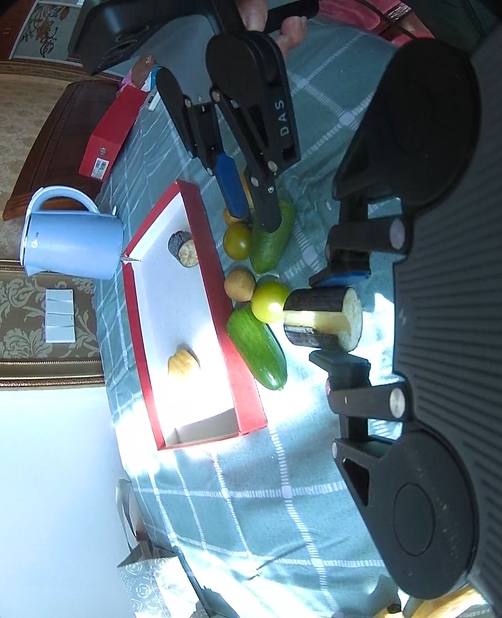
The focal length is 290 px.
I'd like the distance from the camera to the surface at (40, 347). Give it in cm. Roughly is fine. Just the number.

62

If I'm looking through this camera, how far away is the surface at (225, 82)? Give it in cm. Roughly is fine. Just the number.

12

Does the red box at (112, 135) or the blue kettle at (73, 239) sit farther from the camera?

red box

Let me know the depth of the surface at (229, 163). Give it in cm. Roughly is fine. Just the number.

21

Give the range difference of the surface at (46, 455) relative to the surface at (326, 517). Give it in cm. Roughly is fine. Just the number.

33

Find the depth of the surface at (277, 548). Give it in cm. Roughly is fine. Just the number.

23

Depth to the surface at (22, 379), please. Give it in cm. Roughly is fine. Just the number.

54

